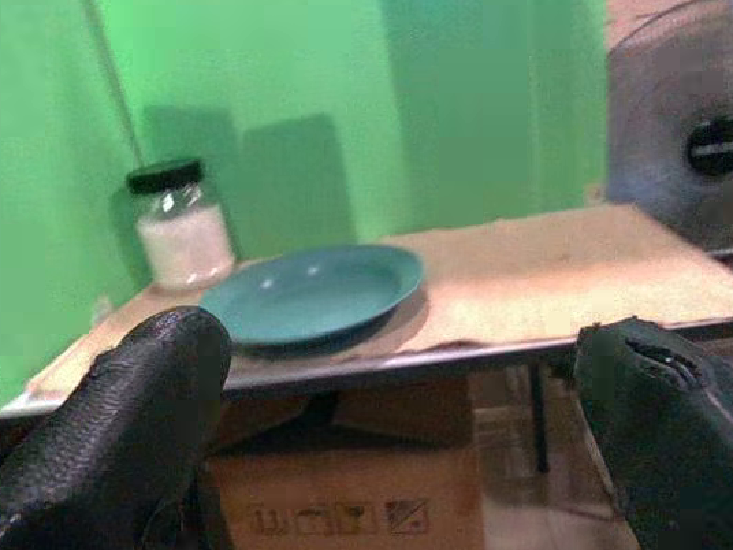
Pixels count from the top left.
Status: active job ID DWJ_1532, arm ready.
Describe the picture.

Between two black gripper fingers, a teal plate and a clear jar with a black lid and white contents sit on a table against a green wall, with a cardboard box underneath.

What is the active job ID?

The active job ID is DWJ_1532.

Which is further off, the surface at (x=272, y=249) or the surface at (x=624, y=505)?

the surface at (x=272, y=249)

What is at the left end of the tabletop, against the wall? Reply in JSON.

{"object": "jar"}

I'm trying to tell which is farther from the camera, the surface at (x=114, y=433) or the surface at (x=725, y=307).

the surface at (x=725, y=307)

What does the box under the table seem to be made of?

Brown cardboard

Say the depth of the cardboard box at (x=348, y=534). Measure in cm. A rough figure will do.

68 centimetres

